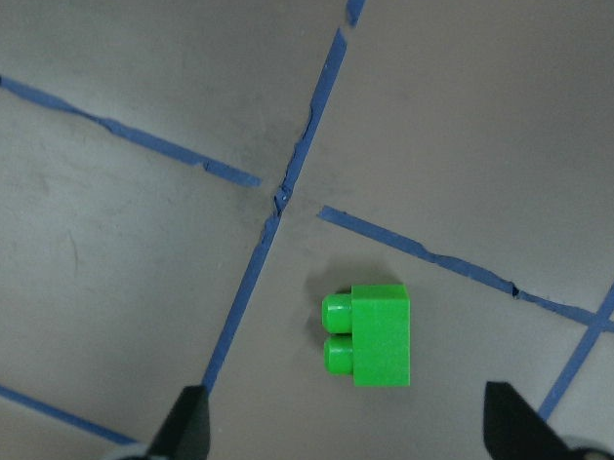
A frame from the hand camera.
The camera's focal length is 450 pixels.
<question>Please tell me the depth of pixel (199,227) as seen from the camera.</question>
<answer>Close to 32.2 cm.</answer>
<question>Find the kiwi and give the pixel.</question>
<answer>I don't see a kiwi.</answer>
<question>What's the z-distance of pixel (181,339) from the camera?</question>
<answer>About 34.3 cm from the camera.</answer>
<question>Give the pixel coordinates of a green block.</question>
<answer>(373,334)</answer>
